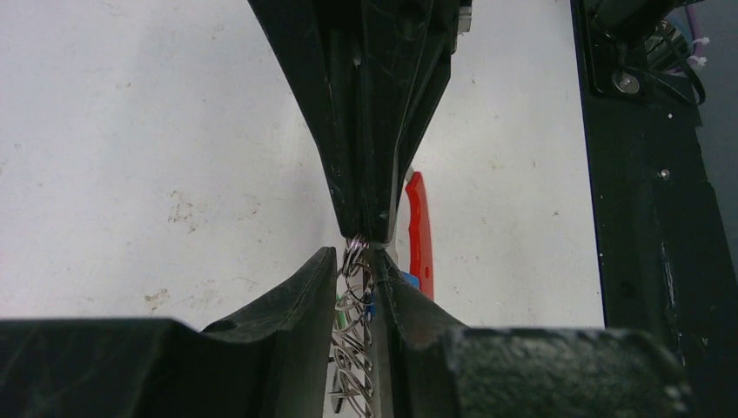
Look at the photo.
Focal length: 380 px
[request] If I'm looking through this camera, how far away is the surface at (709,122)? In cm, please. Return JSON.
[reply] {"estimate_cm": 40.4}
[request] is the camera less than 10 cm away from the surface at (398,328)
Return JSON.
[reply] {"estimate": true}
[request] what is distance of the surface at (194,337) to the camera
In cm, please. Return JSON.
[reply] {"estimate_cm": 3.7}
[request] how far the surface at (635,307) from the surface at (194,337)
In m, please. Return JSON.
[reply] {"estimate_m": 0.379}
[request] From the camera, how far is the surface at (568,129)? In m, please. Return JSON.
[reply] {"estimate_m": 0.374}
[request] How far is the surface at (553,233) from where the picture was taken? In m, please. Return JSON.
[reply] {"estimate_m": 0.330}
